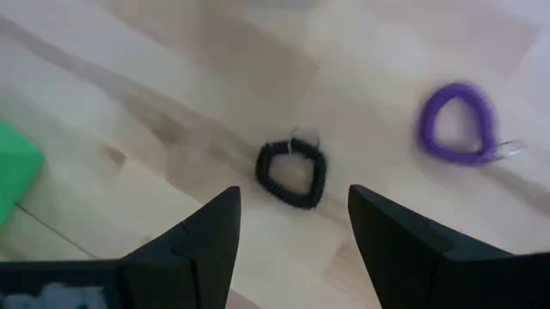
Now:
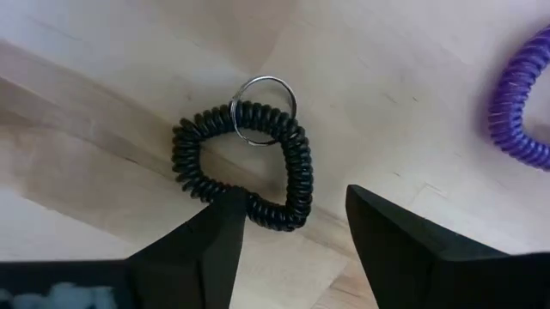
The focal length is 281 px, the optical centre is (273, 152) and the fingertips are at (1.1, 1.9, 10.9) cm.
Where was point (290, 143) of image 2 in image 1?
[316, 158]
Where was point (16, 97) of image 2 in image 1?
[174, 127]
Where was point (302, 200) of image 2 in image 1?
[318, 191]
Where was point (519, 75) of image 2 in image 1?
[432, 109]
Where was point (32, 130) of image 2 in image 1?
[178, 145]
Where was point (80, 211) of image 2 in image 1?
[195, 192]
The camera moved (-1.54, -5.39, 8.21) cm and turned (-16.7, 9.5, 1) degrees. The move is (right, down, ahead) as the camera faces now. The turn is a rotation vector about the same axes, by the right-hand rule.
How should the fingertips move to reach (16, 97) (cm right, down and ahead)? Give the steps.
In image 1: (174, 127)
Lens distortion: small
Without the rotation = (174, 127) rotated by (16.7, -9.5, -1) degrees = (106, 36)
Shift in x = 106 - 16 = 90 px
Pixels from centre = 106 - 273 = -167 px
Depth = (focal length × move right - pixels from centre × move ahead) / shift = (281 × (-1.54) - (-167) × 8.21) / 90 = (-432.74 - (-1371.07)) / 90 = 938.33 / 90 = 10.4 cm
Right of the camera ≈ -9.7 cm
Down from the camera ≈ -2.1 cm
From the fingertips = (right, down, depth) - fingertips = (-9.7, -2.1, 10.4) - (1.1, 1.9, 10.9) = (-10.8, -4.0, -0.5) cm
Between the fingers? no
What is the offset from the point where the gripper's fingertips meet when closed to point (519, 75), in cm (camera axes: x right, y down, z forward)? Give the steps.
In image 1: (432, 109)
Lens distortion: small
Without the rotation = (432, 109) rotated by (16.7, -9.5, -1) degrees = (385, 23)
Shift in x = 385 - 519 = -134 px
Pixels from centre = 385 - 273 = 112 px
Depth = (focal length × move right - pixels from centre × move ahead) / shift = (281 × (-1.54) - 112 × 8.21) / (-134) = (-432.74 - 919.52) / (-134) = -1352.26 / (-134) = 10.1 cm
Right of the camera ≈ 9.0 cm
Down from the camera ≈ -2.8 cm
From the fingertips = (right, down, depth) - fingertips = (9.0, -2.8, 10.1) - (1.1, 1.9, 10.9) = (7.9, -4.7, -0.8) cm
Between the fingers? no
